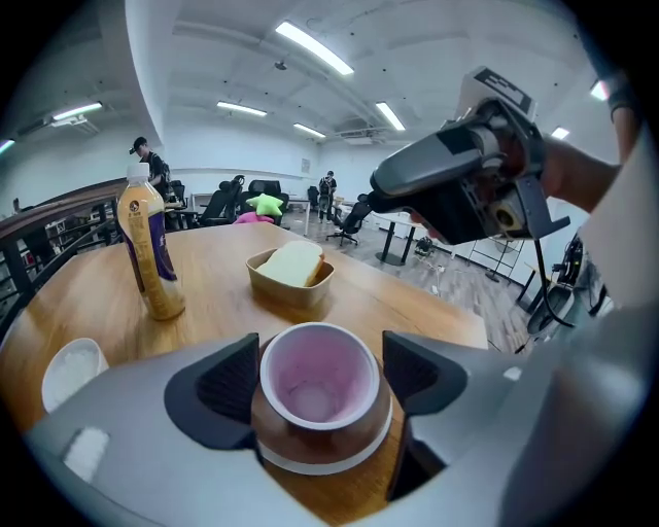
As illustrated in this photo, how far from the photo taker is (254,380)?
0.067 metres

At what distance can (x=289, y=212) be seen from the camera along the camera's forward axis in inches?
220.05

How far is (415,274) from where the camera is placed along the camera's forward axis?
2331 millimetres

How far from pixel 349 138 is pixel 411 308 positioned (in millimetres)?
5996

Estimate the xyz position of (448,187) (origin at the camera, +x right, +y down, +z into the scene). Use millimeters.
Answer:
(106, -63, 107)

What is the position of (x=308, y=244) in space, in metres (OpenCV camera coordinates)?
(-0.040, -0.036, 0.345)

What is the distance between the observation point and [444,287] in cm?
200.9

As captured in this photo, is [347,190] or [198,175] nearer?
[198,175]

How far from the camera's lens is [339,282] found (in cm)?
35.4

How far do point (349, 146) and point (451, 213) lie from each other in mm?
6409

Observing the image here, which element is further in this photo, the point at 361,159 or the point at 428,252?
the point at 361,159

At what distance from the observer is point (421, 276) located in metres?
2.281

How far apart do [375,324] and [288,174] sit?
642.1 cm

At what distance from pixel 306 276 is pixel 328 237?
330.0 cm

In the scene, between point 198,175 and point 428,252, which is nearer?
point 428,252

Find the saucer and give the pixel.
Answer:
(340, 456)

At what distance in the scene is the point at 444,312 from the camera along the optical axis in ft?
0.890

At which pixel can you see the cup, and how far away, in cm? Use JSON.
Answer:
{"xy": [313, 384], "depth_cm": 13.4}

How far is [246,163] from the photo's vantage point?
4.321 meters
